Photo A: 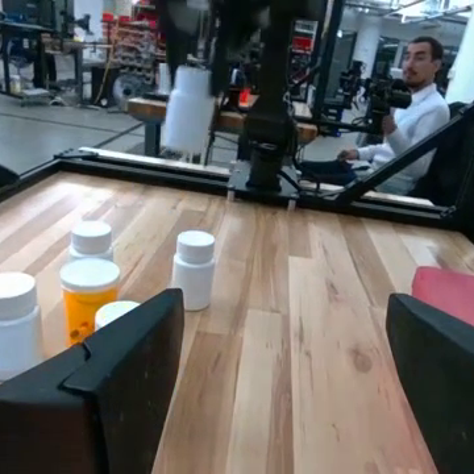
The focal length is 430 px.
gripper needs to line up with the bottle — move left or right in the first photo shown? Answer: left
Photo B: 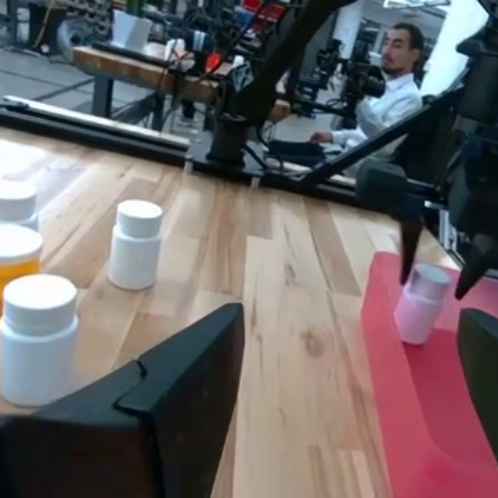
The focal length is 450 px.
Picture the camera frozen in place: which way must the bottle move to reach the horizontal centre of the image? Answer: right
